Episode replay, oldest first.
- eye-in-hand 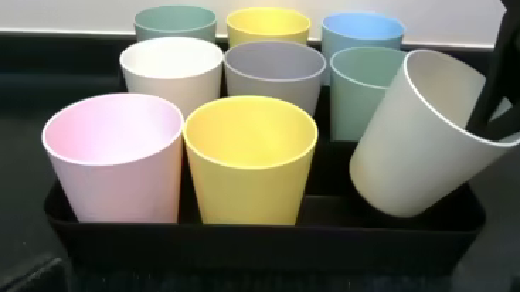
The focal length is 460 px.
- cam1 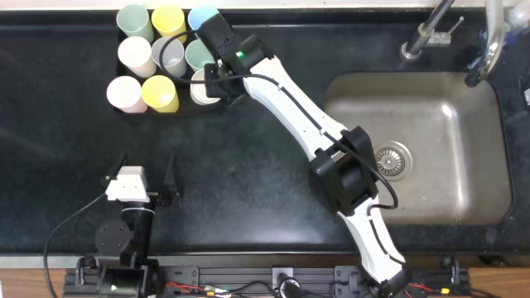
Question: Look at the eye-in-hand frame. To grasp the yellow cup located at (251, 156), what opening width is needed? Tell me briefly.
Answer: The width of the yellow cup located at (251, 156) is 6.6 cm.

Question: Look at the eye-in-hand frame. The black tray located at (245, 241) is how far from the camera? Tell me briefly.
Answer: The estimated depth of the black tray located at (245, 241) from the camera is 26.0 cm.

